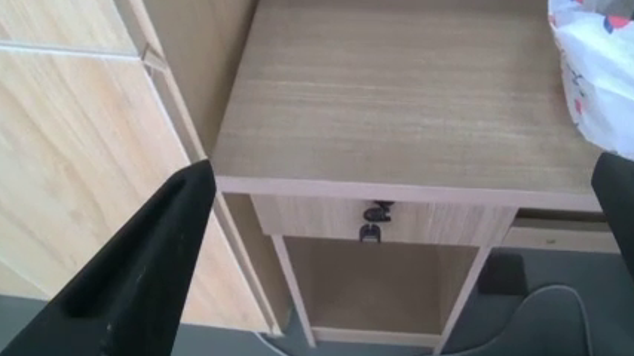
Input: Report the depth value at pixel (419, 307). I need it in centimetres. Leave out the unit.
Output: 101
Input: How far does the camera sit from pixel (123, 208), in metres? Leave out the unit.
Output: 0.67
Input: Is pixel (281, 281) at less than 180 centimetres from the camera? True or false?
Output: true
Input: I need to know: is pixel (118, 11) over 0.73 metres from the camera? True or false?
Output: false
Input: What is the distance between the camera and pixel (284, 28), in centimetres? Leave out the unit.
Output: 62
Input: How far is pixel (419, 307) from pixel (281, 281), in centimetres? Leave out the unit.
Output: 29
